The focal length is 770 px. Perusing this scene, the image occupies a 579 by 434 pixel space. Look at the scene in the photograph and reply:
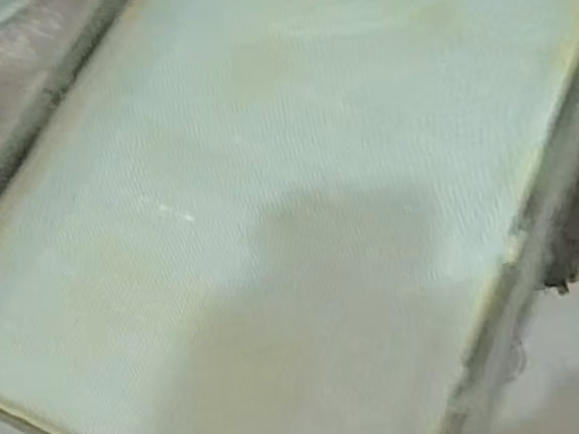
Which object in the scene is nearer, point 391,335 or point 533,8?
point 391,335

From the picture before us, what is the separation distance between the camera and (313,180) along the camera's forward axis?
0.582 m

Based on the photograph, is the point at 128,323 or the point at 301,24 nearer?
the point at 128,323

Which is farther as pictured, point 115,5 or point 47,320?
point 115,5

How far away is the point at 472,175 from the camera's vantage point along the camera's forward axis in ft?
1.934

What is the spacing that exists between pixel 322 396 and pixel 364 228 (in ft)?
0.418

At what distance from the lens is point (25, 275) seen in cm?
52.9

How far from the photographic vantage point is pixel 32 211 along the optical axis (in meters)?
0.541

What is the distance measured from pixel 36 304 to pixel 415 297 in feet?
0.877

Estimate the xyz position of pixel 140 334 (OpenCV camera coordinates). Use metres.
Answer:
(-0.105, 0.082, 0.529)

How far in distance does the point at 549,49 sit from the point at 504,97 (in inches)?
2.65

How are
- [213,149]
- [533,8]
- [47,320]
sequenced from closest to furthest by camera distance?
1. [47,320]
2. [213,149]
3. [533,8]

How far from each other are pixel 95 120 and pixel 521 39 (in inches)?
13.43

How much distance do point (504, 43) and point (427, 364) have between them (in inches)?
10.32

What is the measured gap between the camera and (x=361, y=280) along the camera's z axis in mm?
560

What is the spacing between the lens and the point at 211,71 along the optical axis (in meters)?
0.597

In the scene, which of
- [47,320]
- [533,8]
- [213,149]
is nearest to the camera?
[47,320]

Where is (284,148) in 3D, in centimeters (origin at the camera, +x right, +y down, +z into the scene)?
(-0.5, -5.2, 58.7)

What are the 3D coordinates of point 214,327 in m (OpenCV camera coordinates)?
(-0.054, 0.078, 0.539)

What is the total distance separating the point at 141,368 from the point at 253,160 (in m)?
0.175

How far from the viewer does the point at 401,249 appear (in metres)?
0.570

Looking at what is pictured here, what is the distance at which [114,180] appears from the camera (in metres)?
0.558

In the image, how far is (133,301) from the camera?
0.538 meters
